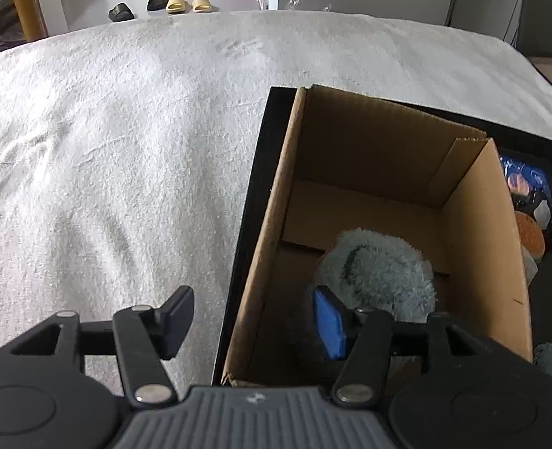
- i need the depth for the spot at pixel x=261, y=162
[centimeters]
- 28.5 cm
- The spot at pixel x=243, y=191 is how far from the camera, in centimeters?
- 29.7 cm
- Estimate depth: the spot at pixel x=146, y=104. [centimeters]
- 37.8 cm
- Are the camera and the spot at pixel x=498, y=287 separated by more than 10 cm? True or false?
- true
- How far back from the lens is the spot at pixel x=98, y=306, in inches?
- 9.0 in
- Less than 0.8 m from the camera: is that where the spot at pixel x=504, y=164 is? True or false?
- true
